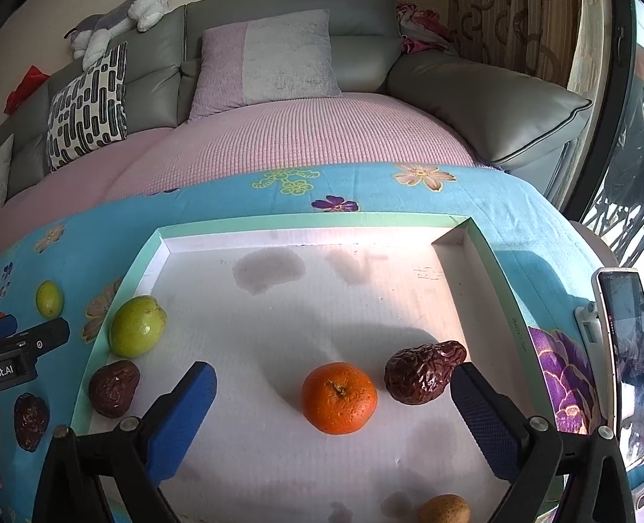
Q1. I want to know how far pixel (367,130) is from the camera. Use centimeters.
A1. 44.3 cm from the camera.

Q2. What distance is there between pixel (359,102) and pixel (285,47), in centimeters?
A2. Approximately 28.0 cm.

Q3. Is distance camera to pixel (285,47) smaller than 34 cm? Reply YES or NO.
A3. NO

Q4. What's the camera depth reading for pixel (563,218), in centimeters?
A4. That's 27.6 cm.

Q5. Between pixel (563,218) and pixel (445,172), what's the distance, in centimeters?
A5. Close to 18.5 cm.

